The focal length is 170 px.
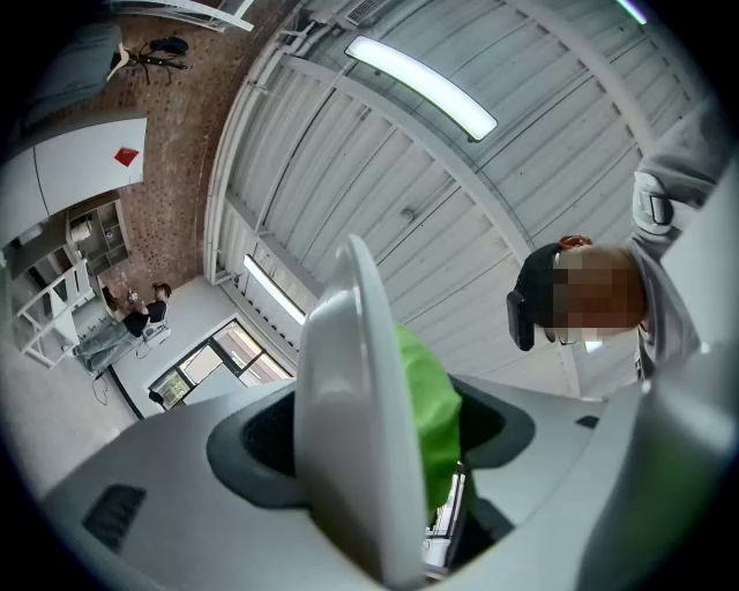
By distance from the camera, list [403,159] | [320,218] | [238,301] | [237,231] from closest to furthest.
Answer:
[403,159] → [320,218] → [237,231] → [238,301]

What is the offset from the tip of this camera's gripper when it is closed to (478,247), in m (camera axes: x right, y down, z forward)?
(0.932, -0.476, 1.265)

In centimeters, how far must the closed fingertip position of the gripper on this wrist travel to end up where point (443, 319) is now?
190.0

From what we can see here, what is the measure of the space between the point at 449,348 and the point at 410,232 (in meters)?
1.436

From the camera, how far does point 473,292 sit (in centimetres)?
157.5

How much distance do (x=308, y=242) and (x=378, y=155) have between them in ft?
3.975

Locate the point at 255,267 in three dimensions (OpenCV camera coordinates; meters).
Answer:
(-1.475, -0.358, 1.966)

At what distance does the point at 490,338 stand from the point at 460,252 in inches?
42.58

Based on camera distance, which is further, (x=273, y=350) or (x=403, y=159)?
(x=273, y=350)

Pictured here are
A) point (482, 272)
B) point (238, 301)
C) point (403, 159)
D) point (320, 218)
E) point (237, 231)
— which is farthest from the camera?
point (238, 301)

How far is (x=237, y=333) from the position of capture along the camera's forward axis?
9.904 feet

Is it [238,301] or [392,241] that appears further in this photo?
[238,301]

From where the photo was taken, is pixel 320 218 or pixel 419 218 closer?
pixel 419 218

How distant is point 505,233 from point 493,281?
0.528 m

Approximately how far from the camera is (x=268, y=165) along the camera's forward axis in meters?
1.639

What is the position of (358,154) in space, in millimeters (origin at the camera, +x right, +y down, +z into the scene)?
(-122, -1282, 1325)

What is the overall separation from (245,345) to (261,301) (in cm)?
102.5

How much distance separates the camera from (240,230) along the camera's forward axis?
2294 millimetres

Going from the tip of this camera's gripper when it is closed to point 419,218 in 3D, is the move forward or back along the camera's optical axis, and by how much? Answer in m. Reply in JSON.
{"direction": "forward", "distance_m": 1.330}

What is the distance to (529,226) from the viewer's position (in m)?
1.132

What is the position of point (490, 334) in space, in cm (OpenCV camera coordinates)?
(132.1, 43.6, 171.5)

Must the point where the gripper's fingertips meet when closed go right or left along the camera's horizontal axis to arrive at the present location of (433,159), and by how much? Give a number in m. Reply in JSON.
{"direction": "right", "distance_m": 0.493}

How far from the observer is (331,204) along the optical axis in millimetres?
1644

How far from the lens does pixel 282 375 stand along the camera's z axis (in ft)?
10.559

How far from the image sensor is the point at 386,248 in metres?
1.682

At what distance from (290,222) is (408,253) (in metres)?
1.444

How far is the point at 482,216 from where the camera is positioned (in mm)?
1249
